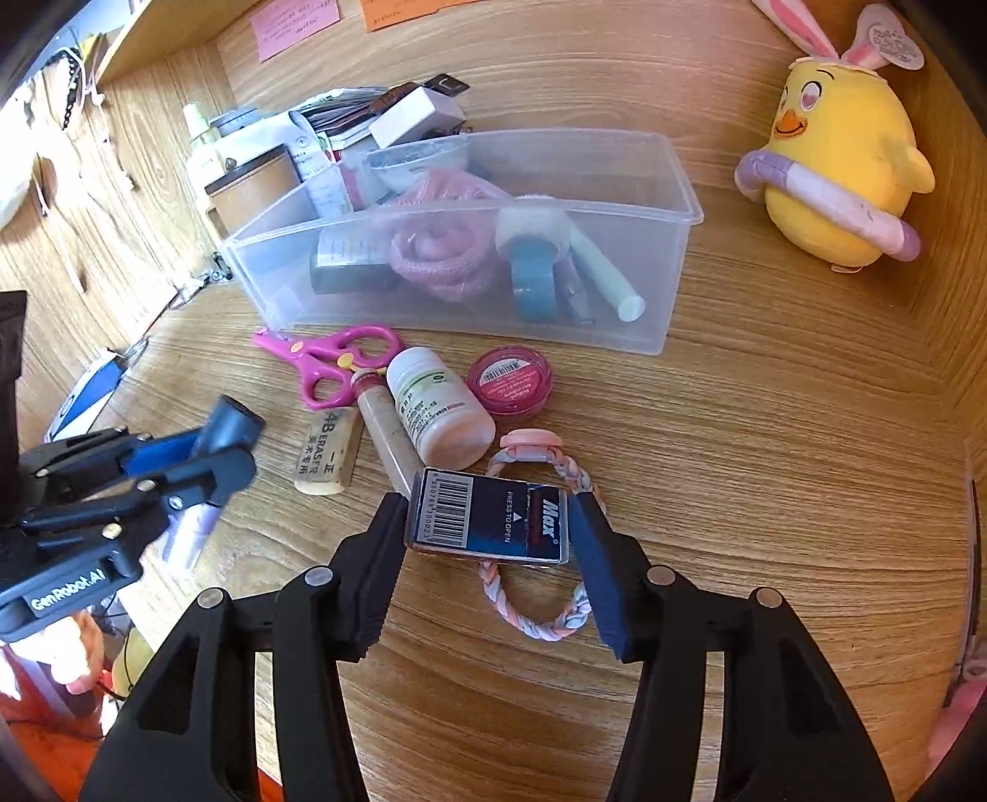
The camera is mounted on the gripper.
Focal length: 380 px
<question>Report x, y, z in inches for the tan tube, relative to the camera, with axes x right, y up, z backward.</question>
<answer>(-1.7, -0.2, -5.9)</answer>
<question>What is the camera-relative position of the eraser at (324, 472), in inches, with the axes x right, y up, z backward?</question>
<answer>(-2.6, -1.0, -5.7)</answer>
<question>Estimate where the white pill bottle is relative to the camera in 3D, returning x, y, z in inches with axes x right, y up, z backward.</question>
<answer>(-0.5, -0.3, -5.1)</answer>
